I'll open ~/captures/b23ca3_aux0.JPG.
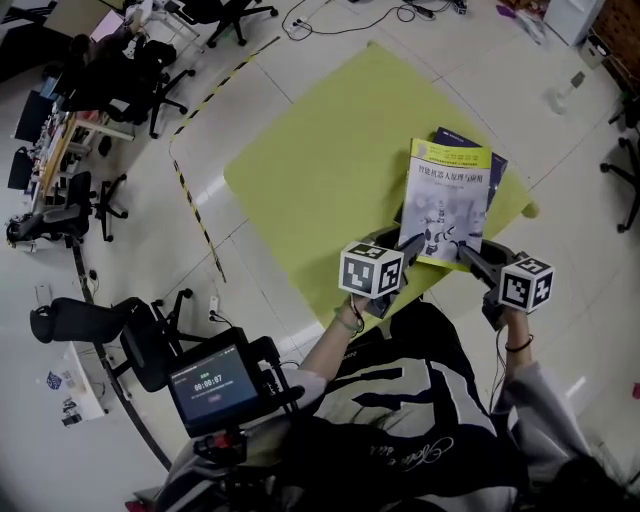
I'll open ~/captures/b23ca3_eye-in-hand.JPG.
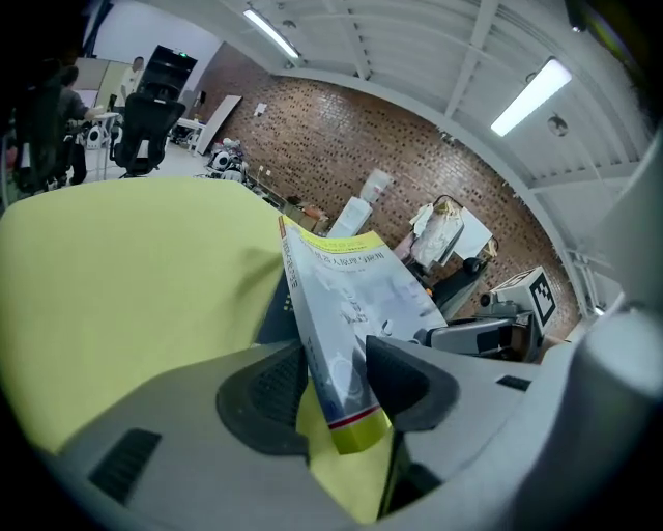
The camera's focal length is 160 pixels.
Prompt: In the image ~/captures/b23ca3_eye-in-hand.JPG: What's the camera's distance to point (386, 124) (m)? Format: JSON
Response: {"answer_m": 1.85}

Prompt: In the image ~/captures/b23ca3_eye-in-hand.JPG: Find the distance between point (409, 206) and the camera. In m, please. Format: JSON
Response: {"answer_m": 2.06}

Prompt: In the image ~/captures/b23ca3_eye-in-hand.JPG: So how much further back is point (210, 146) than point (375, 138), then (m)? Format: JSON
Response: {"answer_m": 0.80}

